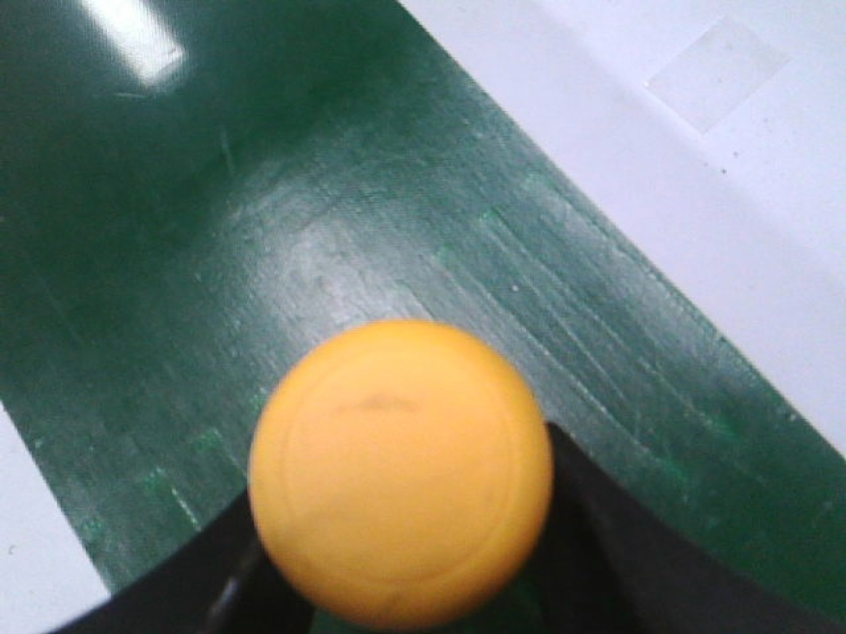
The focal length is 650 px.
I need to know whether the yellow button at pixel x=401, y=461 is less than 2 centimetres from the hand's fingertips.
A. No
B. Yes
A. No
